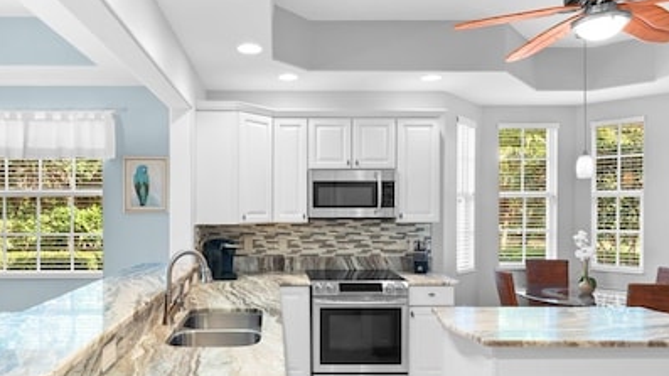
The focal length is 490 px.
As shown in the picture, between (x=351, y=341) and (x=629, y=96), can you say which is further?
(x=629, y=96)

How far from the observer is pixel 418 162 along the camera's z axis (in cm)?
422

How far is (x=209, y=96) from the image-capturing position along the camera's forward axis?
446 centimetres

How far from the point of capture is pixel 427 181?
13.8ft

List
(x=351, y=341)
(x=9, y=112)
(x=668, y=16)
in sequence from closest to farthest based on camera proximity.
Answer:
(x=668, y=16) < (x=351, y=341) < (x=9, y=112)

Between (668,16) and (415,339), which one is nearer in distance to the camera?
(668,16)

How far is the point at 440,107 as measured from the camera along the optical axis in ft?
14.7

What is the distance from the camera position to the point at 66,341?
150 cm

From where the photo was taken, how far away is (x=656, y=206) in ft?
14.7

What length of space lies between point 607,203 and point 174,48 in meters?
4.24

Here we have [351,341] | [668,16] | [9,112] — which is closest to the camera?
[668,16]

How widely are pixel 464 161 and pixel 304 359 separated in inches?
94.8

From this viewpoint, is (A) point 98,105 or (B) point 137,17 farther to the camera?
(A) point 98,105

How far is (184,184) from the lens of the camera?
12.4 ft

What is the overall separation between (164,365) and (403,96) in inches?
131

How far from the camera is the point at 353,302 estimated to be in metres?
3.67

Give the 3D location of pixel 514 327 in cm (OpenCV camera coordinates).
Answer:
(82, 64, 215)

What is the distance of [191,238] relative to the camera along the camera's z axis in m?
3.76

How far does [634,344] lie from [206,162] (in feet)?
10.4

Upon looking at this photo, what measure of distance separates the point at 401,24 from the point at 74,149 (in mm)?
2988

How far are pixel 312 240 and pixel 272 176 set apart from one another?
0.74m

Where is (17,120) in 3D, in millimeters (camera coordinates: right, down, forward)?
(-2755, -577, 4343)

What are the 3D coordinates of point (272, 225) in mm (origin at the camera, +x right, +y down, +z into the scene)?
(-571, 349, 4473)
